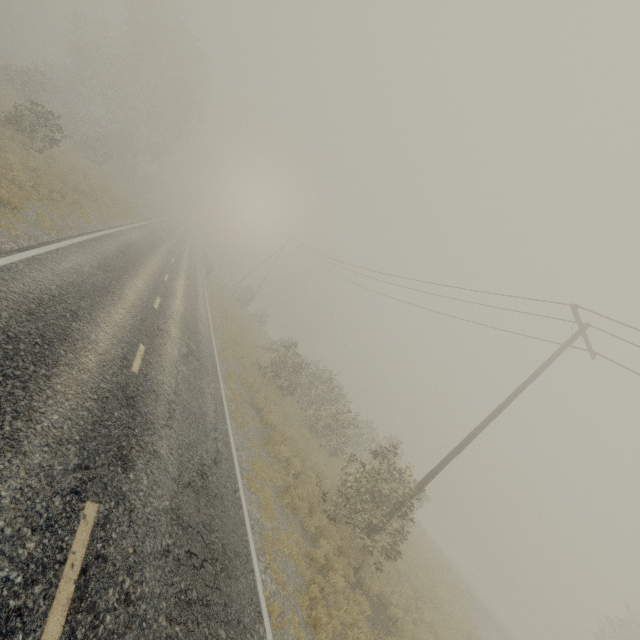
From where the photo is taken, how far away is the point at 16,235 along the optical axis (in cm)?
919

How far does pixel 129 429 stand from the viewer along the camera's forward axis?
6.33 meters

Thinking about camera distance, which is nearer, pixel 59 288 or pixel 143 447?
pixel 143 447

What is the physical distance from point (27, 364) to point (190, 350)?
7352mm

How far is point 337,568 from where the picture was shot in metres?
8.83

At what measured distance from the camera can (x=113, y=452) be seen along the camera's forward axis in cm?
555

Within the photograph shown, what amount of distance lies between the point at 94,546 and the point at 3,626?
118 cm

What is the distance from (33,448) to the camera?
446 cm

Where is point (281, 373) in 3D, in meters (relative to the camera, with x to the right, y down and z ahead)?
(-2.61, 3.63, 21.72)

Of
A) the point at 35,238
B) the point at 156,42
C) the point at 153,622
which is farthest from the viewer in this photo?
the point at 156,42

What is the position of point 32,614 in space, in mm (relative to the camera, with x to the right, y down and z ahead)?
(-2832, 2901, 3152)

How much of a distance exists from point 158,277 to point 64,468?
579 inches

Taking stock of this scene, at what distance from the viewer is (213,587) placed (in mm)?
5176

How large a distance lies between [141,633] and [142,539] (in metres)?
1.17

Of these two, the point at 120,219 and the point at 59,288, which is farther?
the point at 120,219

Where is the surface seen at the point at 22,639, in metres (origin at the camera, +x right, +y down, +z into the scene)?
(-2.76, 2.96, 2.97)

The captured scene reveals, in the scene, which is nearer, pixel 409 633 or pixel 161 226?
pixel 409 633

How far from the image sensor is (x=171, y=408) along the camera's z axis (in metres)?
8.25

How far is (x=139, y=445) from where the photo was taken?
6223 mm

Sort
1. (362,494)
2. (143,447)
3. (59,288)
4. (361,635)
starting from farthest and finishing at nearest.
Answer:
1. (362,494)
2. (59,288)
3. (361,635)
4. (143,447)

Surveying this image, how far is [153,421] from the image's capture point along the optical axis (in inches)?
283
